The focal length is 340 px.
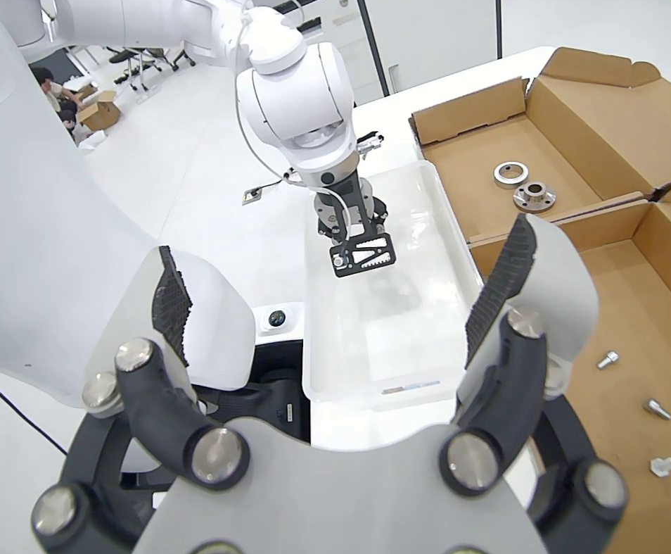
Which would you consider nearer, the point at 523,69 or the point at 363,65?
the point at 523,69

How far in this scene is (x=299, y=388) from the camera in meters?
0.53

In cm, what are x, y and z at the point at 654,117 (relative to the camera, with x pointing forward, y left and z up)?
(44.5, -49.7, 24.2)

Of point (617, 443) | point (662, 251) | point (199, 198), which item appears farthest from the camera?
point (199, 198)

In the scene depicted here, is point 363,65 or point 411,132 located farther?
point 363,65

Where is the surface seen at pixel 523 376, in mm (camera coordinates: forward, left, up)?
(67, -37, -20)

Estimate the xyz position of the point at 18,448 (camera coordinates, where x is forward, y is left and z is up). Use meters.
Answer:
(1.627, 1.464, -0.793)

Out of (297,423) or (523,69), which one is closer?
(297,423)

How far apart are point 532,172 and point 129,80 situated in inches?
213.21

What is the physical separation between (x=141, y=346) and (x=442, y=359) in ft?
1.23

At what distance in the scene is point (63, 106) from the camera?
11.920 feet

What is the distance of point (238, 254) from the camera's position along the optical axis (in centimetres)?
179.1

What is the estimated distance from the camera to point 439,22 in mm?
835

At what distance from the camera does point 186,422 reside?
0.07 m

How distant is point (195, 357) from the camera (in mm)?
449

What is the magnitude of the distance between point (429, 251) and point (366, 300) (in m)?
0.12

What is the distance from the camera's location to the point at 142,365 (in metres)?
0.08

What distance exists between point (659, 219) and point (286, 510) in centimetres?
47.2

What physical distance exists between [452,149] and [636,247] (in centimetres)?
32.6

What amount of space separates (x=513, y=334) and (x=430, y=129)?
60.4 cm

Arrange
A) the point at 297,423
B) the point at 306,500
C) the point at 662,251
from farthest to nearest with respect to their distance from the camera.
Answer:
the point at 297,423 → the point at 662,251 → the point at 306,500

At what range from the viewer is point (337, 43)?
2.843 feet

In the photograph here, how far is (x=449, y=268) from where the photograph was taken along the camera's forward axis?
462 mm
